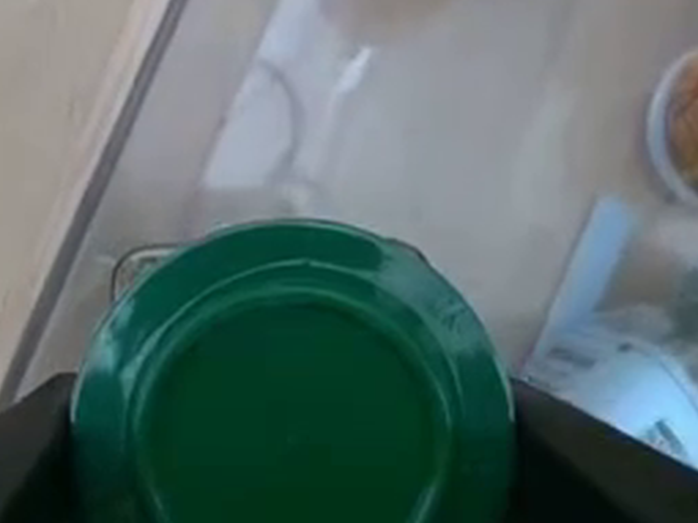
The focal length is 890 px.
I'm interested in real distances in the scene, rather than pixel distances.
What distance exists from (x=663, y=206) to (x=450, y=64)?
0.06 meters

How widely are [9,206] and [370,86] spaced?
84mm

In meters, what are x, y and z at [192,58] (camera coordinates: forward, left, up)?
(0.192, 0.035, 0.045)

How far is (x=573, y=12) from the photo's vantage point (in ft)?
0.67

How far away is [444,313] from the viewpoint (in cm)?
8.8

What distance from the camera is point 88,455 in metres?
0.08

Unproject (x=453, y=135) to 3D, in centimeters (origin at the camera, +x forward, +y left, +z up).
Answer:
(20.2, -2.2, 2.8)

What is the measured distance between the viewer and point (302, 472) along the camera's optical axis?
8.5 cm

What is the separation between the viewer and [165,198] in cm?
19.3

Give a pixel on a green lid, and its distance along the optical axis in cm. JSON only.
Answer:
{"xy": [288, 439], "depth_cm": 8.5}

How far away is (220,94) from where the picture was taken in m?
0.19

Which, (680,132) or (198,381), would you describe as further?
(680,132)

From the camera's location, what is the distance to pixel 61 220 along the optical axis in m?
0.19

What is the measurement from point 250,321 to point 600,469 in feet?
0.11

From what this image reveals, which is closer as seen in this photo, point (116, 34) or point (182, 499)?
point (182, 499)

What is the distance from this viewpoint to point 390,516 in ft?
0.28

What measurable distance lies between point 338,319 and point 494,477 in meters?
0.02
